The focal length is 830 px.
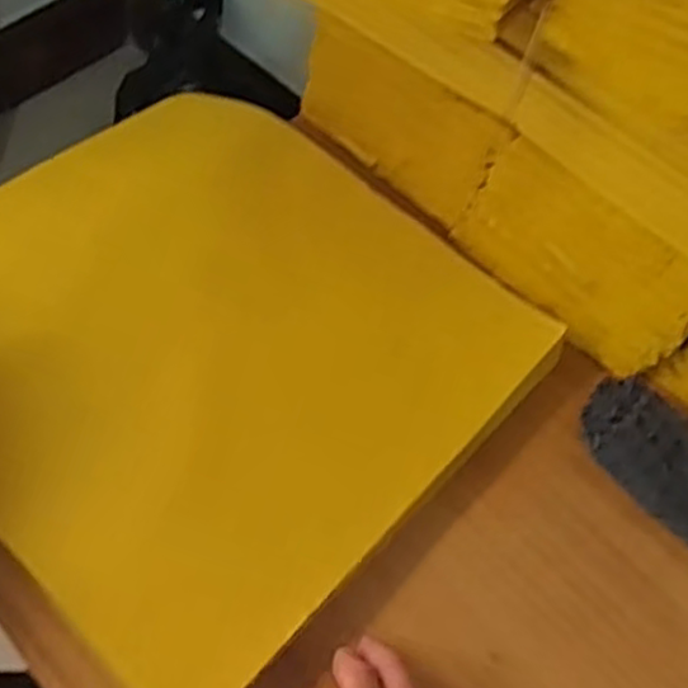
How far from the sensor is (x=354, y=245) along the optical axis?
1.592ft

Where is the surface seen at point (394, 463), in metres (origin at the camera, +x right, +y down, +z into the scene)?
(0.025, 0.062, 0.425)

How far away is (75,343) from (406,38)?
24.9cm

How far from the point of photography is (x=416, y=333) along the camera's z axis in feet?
1.516

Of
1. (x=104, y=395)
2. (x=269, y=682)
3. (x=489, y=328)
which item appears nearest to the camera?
(x=269, y=682)

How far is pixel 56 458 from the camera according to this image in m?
0.402

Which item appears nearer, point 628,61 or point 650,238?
point 628,61

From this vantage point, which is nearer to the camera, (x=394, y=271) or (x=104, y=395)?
(x=104, y=395)

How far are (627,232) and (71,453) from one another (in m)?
0.309

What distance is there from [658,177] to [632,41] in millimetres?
73

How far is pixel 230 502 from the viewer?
0.404 m

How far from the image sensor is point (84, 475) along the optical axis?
15.77 inches

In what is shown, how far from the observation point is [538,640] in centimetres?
41.3

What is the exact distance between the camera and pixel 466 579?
424 millimetres

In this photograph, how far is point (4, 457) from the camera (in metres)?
0.397

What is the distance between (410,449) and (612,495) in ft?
0.393

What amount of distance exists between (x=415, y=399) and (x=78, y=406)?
178mm

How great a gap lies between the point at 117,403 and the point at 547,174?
10.37 inches

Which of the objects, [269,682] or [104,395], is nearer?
[269,682]

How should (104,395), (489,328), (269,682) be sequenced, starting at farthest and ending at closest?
(489,328), (104,395), (269,682)

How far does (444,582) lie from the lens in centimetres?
42.1

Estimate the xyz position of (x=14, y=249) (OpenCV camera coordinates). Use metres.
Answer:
(-0.187, -0.053, 0.458)

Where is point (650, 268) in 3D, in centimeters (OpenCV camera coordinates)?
(15.9, -3.8, 45.0)
